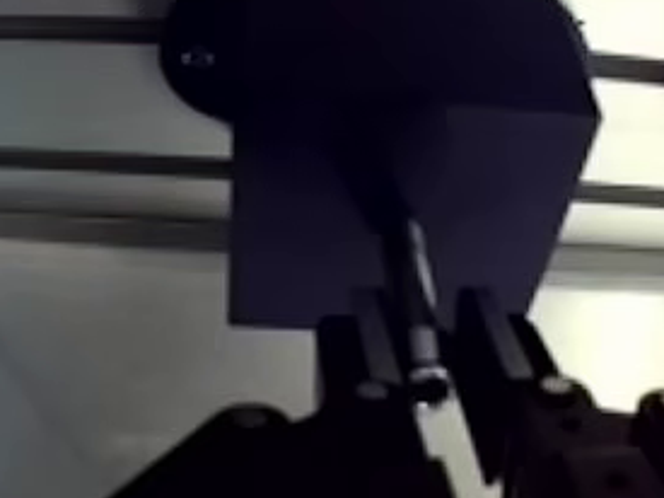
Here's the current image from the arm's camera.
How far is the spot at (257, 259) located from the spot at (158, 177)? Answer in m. Around 0.091 metres.
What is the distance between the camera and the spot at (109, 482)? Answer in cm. About 41.5 centimetres from the camera.
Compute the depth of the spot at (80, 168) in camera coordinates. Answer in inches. Roughly 11.2 inches.
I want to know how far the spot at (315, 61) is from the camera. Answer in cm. About 18.4 centimetres from the camera.
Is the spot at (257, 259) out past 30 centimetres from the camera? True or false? false
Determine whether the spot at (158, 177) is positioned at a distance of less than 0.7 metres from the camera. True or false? true
